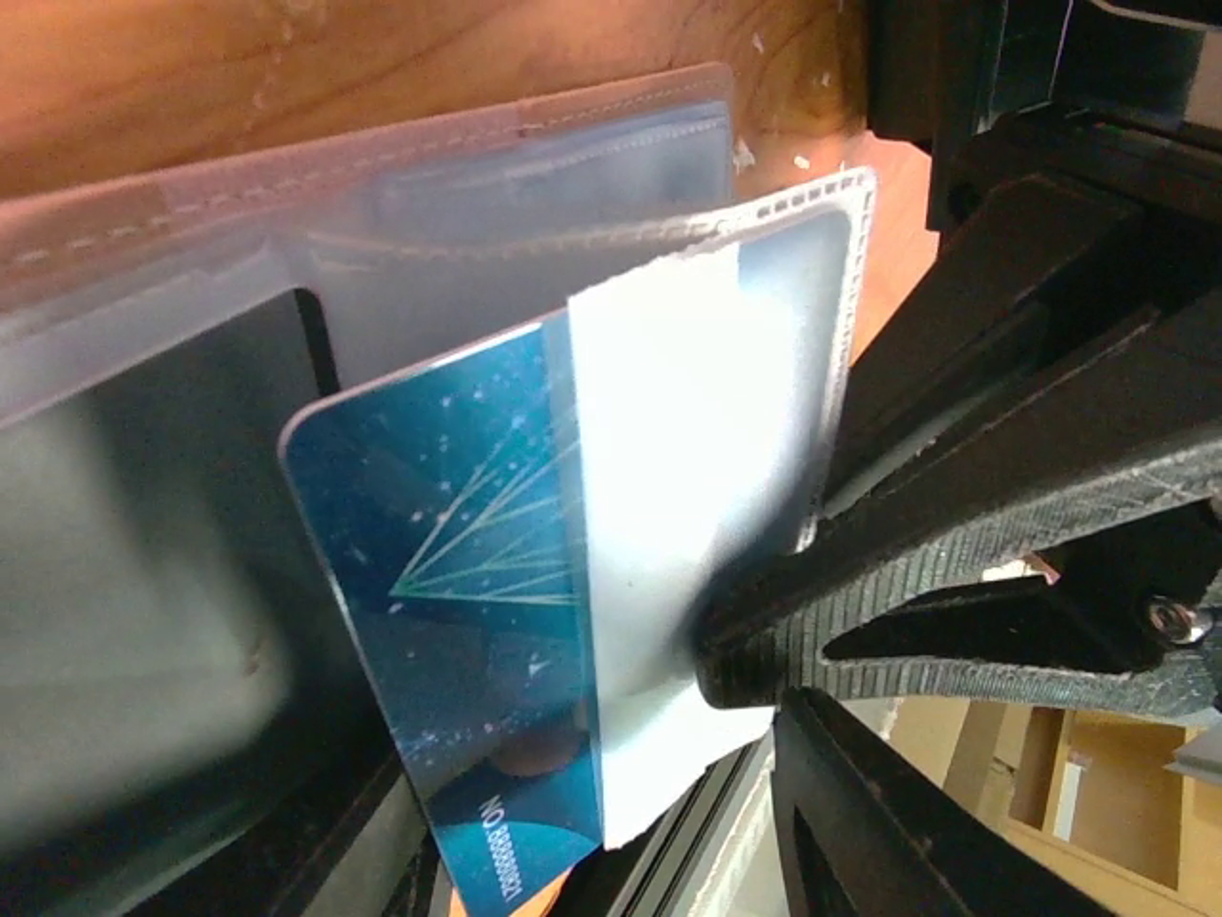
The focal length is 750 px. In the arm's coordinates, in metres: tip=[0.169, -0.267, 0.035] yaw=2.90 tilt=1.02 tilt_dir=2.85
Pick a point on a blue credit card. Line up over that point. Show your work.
Blue credit card: at (434, 476)
Where the gripper would land: (615, 734)
Offset right in the image ≈ -0.020 m
Offset up in the image ≈ 0.045 m
Image right, in the arm's axes = (cos(yaw), sin(yaw)) = (cos(2.90), sin(2.90)) = (-0.971, 0.239)
Image up, in the arm's axes = (-sin(yaw), cos(yaw)) = (-0.239, -0.971)
Move = offset right * image right + offset up * image up = -0.020 * (-0.971, 0.239) + 0.045 * (-0.239, -0.971) = (0.009, -0.048) m
New position = tip + move = (0.169, -0.267) + (0.009, -0.048) = (0.178, -0.315) m
Length of the move = sqrt(0.009^2 + (-0.048)^2) = 0.049 m
Lined up already (within 0.02 m)? 0.049 >= 0.02, so no
